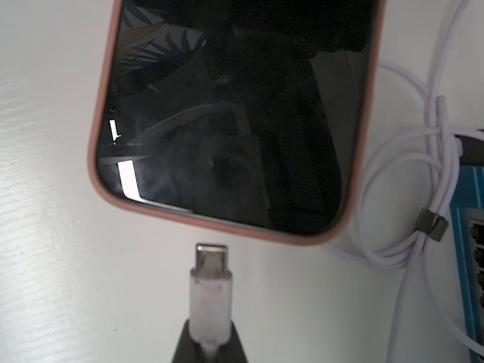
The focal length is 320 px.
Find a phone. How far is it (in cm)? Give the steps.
Pixel: (276, 41)
Edges: (112, 20), (375, 62)
Span in pixels = sqrt((375 - 112)^2 + (62 - 20)^2) = 266 px
Actual span: about 7.0 cm
Distance from the camera = focal length * actual span / span in pixels = 320 * 7.0 / 266 = 8.4 cm
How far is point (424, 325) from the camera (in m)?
0.209
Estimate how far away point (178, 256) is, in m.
0.182
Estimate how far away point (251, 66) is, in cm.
8.1
